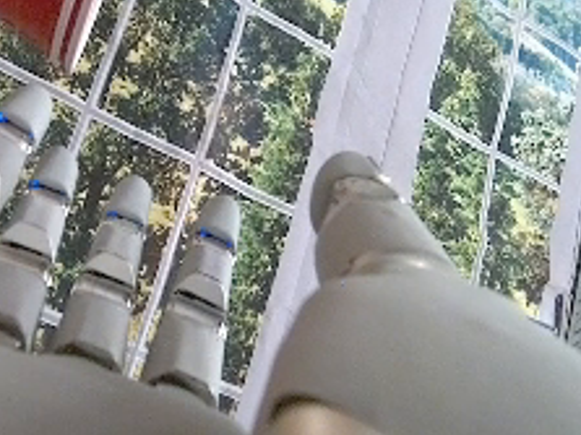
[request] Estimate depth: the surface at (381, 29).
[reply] 81.5 cm
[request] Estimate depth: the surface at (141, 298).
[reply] 58.9 cm
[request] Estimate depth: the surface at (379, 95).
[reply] 79.6 cm
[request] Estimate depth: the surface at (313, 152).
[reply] 72.8 cm
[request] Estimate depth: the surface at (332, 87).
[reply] 75.7 cm
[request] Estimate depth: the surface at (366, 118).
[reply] 77.9 cm
